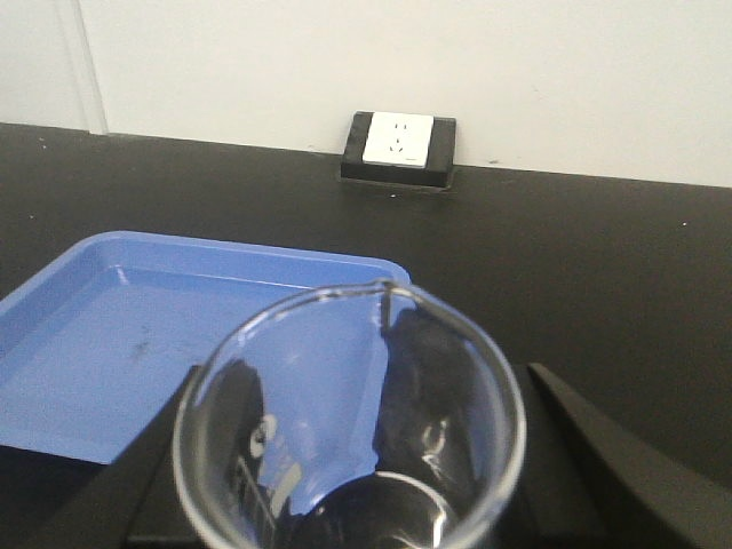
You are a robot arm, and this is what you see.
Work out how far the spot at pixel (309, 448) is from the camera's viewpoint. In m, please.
It's 0.120 m away.

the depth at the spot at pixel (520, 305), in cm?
Somewhere near 52.6 cm.

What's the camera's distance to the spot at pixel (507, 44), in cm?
The depth is 74.0 cm.

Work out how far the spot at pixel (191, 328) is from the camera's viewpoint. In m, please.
0.490 m, roughly.

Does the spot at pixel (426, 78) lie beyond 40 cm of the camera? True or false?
true

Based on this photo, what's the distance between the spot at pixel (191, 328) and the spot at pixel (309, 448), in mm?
Straight line: 395 mm.

